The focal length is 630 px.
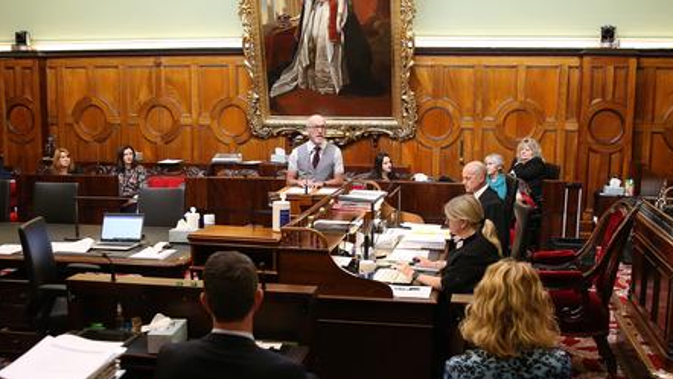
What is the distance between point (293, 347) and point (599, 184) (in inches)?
252

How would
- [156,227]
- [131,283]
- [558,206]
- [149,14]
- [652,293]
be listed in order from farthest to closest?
[149,14], [558,206], [156,227], [652,293], [131,283]

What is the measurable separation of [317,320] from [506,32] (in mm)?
6343

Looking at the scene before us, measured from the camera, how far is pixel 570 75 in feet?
27.3

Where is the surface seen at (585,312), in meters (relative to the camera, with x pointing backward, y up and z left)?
(-4.36, -0.87, -1.76)

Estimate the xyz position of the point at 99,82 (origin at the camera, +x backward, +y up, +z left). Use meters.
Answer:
(-9.92, 1.64, 3.62)

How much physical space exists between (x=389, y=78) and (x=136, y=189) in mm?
3629

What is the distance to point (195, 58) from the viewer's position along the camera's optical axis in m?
9.52

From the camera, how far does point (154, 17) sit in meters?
9.76

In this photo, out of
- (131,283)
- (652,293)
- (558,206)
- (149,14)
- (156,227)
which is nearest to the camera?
(131,283)

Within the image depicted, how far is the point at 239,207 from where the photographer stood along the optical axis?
27.3 feet

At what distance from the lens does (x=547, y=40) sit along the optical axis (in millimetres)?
8519

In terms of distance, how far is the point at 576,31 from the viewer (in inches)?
332

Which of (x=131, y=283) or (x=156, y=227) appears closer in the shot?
(x=131, y=283)

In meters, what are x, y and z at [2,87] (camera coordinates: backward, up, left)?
(-10.13, 1.59, 5.16)

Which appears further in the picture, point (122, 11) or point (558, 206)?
point (122, 11)

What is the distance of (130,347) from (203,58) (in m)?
6.95

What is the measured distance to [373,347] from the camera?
3667 mm

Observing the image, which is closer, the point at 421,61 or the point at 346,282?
the point at 346,282

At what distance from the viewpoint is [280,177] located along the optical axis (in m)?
8.45

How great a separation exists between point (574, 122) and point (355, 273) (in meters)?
5.52

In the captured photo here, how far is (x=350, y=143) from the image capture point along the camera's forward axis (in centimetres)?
910

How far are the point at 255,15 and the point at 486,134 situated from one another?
3615mm
